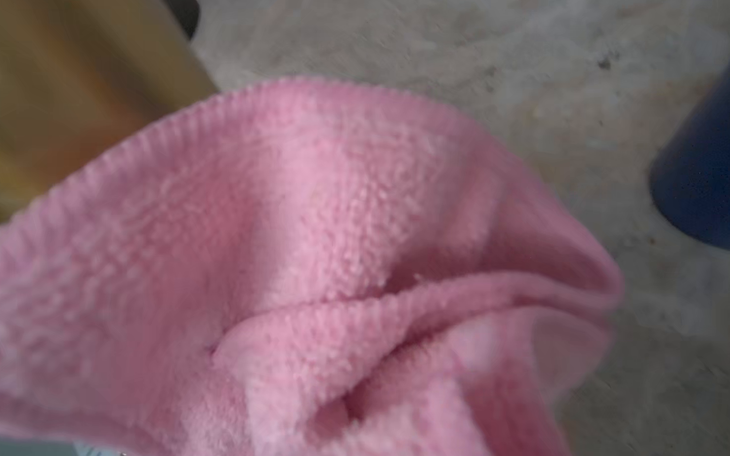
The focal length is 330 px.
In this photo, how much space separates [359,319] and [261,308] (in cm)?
2.1

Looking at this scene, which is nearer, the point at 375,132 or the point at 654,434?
the point at 375,132

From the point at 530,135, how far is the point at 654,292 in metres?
0.105

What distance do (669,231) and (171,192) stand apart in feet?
0.770

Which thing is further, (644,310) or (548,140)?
(548,140)

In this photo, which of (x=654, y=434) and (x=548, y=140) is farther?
(x=548, y=140)

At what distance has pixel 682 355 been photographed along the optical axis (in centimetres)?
17.7

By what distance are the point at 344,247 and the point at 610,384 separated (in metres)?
0.190

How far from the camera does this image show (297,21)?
1.179 ft

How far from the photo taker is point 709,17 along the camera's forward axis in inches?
8.82

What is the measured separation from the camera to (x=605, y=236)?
0.665 ft

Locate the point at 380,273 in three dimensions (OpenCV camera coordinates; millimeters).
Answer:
(2, 7, 57)

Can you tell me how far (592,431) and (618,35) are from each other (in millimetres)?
217

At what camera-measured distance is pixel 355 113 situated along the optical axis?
5.0cm

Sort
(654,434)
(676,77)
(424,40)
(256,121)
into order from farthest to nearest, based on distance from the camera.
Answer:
(424,40) → (676,77) → (654,434) → (256,121)

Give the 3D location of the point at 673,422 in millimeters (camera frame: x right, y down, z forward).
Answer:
(138, 83, 170)

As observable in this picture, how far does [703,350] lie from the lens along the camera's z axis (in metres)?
0.175

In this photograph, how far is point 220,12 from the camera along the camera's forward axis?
42.5 cm

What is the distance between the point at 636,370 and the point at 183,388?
20.7 centimetres

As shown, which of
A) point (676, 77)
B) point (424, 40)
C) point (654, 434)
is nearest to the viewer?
point (654, 434)

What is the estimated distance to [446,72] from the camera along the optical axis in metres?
0.272

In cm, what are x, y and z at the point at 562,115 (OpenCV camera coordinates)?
(12.1, -6.5, 23.2)

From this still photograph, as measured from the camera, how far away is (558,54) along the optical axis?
247 mm
